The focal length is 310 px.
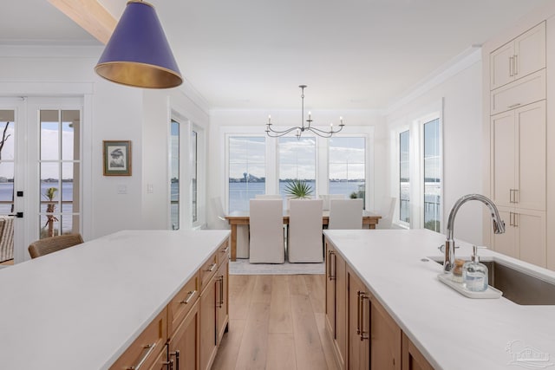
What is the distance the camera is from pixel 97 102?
343 cm

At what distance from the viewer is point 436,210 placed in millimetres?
4660

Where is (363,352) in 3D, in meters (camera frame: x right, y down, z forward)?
(0.39, 0.75, 1.42)

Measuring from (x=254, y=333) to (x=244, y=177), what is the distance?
4280 millimetres

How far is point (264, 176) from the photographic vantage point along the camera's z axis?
6574 mm

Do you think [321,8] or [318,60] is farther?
[318,60]

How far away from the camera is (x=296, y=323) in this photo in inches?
107

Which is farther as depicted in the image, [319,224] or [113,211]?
[319,224]

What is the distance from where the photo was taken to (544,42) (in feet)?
8.41

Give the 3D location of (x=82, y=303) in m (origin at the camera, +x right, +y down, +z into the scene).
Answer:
(-0.62, 0.38, 1.00)

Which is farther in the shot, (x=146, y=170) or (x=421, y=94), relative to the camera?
(x=421, y=94)

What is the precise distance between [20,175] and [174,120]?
6.95 feet

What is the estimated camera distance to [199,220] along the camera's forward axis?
6094mm

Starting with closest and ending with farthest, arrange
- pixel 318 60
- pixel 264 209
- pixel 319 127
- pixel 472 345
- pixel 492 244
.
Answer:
pixel 472 345 → pixel 492 244 → pixel 318 60 → pixel 264 209 → pixel 319 127

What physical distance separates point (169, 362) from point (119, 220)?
2711mm

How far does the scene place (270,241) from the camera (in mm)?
4566

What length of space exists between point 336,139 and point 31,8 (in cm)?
521

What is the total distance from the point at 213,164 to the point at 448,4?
16.1 ft

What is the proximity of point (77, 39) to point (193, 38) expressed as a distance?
4.00 ft

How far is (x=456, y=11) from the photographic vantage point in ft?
8.91

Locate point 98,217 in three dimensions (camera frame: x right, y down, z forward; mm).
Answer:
(-1963, 352, 3449)

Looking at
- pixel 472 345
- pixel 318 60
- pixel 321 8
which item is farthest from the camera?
pixel 318 60

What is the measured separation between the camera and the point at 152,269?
4.64 feet
